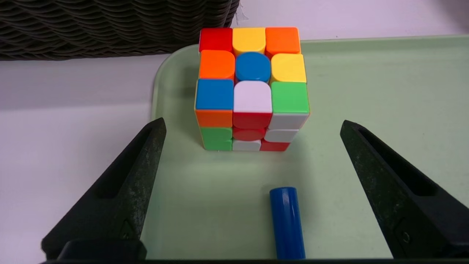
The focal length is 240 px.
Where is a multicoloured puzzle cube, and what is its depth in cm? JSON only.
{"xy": [251, 105], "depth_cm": 11.3}
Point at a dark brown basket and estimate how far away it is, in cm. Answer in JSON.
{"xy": [52, 29], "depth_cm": 16.2}
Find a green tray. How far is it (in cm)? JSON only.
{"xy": [388, 83], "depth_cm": 18.9}
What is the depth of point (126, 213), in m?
0.076
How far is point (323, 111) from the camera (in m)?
0.177
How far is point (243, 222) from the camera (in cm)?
14.3
